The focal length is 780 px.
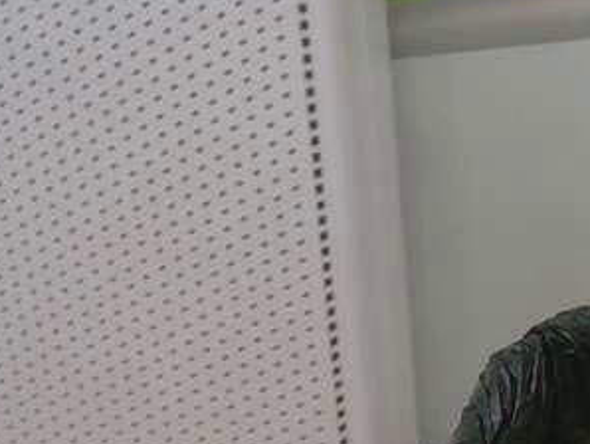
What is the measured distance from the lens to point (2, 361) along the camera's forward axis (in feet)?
2.653

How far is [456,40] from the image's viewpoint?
1167mm

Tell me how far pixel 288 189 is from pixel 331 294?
4.00 inches

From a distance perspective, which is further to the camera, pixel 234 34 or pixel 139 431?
pixel 139 431

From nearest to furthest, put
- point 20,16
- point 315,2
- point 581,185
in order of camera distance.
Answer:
point 315,2 < point 20,16 < point 581,185

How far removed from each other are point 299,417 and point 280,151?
24.4cm

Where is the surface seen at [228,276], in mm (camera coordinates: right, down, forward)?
(-59, 52, 731)

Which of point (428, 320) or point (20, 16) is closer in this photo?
point (20, 16)

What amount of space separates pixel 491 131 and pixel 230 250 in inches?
23.02

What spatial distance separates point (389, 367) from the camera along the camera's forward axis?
80.4 centimetres

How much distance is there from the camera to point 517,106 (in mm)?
1148

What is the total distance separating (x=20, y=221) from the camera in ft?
2.579

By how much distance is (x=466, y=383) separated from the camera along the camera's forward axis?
3.991 feet

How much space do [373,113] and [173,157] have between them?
21.2cm

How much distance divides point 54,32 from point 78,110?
0.228 feet

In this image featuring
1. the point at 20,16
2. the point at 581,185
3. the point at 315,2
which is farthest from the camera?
the point at 581,185

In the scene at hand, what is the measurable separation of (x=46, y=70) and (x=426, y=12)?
0.613 meters

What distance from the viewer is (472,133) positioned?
46.20 inches

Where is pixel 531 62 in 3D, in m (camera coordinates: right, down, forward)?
(0.347, -0.234, 1.136)

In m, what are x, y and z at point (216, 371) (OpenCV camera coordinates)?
(-0.073, 0.142, 0.743)

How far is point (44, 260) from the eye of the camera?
78.4cm

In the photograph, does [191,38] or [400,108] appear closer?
[191,38]

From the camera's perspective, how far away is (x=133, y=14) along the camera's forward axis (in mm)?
732
